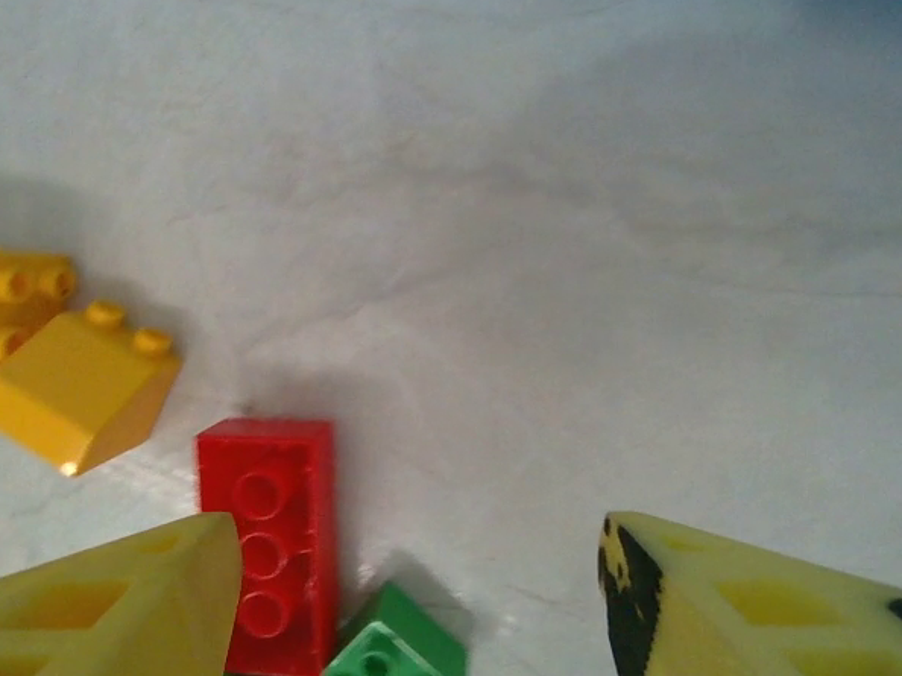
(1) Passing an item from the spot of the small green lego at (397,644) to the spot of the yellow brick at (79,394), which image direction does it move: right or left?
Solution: left
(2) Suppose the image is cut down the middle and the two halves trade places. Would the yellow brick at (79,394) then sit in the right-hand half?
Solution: yes
